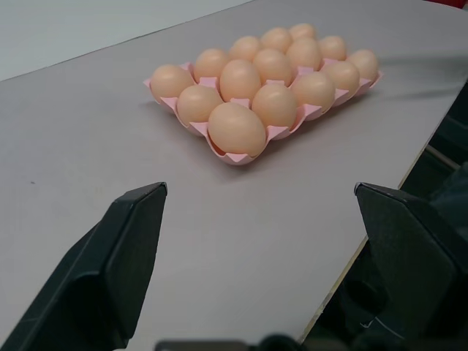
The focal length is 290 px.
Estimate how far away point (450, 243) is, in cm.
6.4
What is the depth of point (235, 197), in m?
0.221
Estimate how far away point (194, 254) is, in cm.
18.6
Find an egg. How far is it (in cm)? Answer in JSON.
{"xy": [236, 131], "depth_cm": 21.9}
